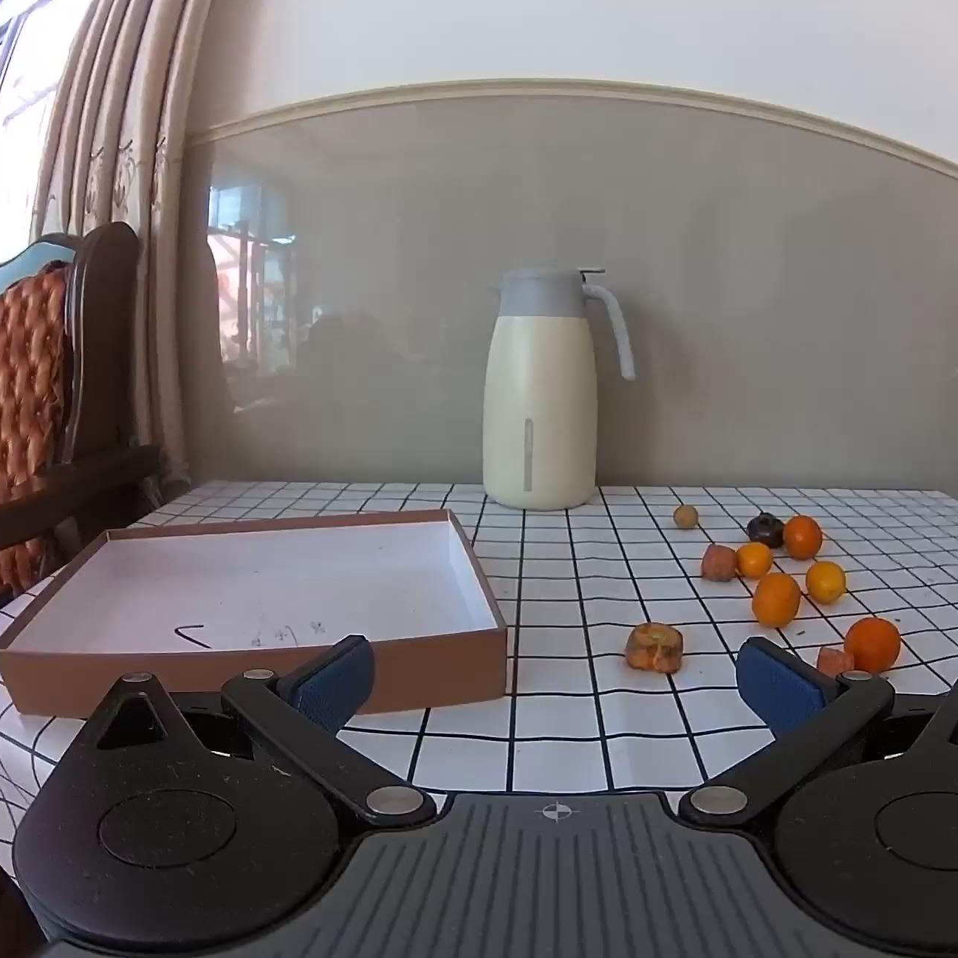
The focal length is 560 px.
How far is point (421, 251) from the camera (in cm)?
68.2
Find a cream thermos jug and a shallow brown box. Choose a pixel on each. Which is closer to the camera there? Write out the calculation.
Cream thermos jug: at (539, 385), depth: about 59.6 cm
Shallow brown box: at (194, 606), depth: about 36.8 cm
Comparison: 36.8 < 59.6
Closer: shallow brown box
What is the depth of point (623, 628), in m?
0.390
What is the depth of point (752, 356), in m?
0.732
